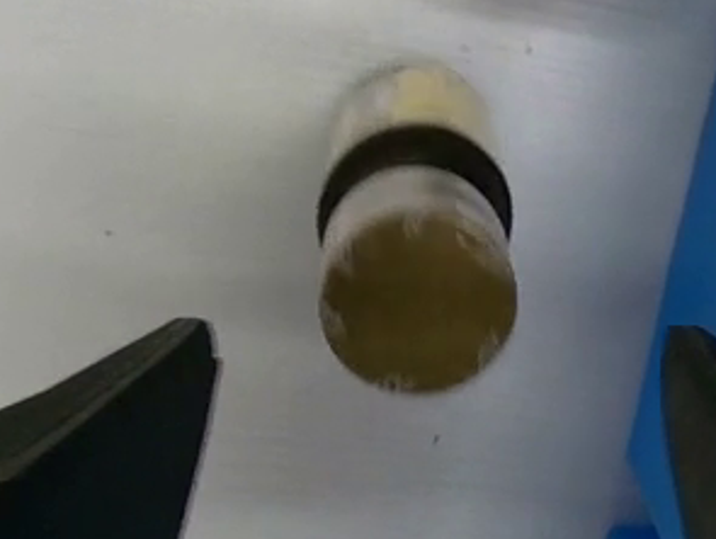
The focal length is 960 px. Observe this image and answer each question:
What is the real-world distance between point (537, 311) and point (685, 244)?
0.049 meters

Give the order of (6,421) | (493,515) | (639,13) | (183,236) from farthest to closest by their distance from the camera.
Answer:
(493,515)
(183,236)
(639,13)
(6,421)

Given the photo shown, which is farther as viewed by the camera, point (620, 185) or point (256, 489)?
point (256, 489)

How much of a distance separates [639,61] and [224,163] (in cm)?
12.3

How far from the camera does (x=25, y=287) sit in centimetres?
29.5

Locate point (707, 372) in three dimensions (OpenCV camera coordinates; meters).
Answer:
(0.044, 0.013, 0.117)

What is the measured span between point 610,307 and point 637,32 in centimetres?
8.3

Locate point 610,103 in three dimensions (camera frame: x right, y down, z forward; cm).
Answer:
(7.4, -4.8, 27.0)

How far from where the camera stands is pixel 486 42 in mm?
267

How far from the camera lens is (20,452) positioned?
0.096 metres

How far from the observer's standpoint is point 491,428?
11.88 inches

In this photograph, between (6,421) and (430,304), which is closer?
(6,421)

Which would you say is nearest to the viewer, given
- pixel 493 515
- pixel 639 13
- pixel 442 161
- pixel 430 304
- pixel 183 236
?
pixel 430 304

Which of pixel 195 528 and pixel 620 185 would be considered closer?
pixel 620 185

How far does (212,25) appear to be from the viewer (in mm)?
270

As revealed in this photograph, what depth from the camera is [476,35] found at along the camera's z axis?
0.266m

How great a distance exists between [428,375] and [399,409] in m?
0.170

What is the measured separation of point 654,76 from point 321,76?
3.77 inches

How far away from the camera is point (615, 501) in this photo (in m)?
0.308

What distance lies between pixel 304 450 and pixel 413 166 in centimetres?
17.4

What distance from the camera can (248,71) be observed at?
273mm

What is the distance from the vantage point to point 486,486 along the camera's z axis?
0.308 metres

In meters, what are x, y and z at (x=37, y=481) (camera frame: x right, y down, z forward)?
(-0.030, 0.020, 0.096)
